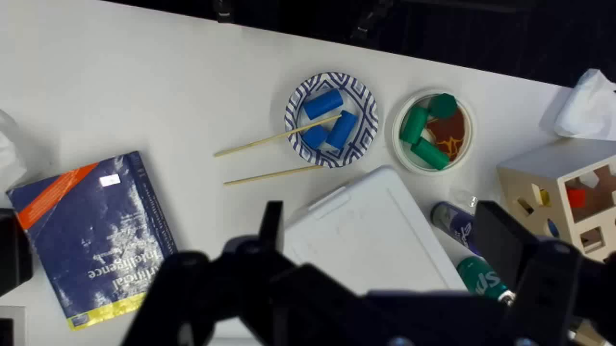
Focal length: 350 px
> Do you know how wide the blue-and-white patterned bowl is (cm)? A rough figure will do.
approx. 15cm
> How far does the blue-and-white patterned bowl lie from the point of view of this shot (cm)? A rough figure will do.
approx. 58cm
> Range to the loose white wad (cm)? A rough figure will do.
approx. 63cm
